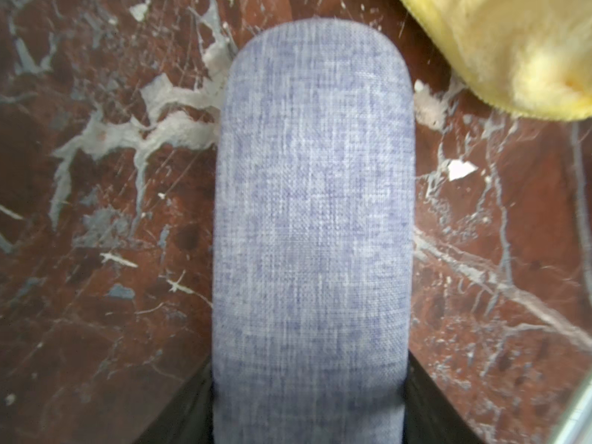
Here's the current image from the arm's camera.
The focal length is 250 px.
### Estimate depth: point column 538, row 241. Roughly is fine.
Approx. 5 in

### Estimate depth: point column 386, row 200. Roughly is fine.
Approx. 3 in

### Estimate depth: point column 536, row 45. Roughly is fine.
Approx. 3 in

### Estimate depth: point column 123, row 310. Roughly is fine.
Approx. 4 in

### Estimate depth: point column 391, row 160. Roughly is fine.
Approx. 3 in

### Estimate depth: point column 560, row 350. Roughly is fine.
Approx. 6 in

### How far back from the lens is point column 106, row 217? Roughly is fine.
Approx. 4 in

